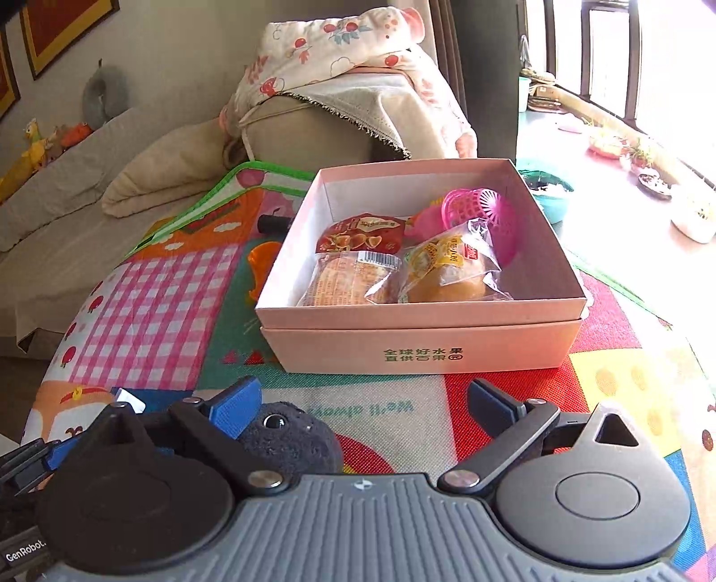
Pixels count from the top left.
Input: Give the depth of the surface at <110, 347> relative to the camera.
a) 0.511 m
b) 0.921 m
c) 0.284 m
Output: c
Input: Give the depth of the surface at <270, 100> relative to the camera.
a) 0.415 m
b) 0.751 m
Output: a
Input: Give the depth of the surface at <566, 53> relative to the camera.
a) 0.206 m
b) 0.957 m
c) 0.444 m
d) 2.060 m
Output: d
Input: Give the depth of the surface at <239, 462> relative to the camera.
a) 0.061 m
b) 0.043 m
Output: a
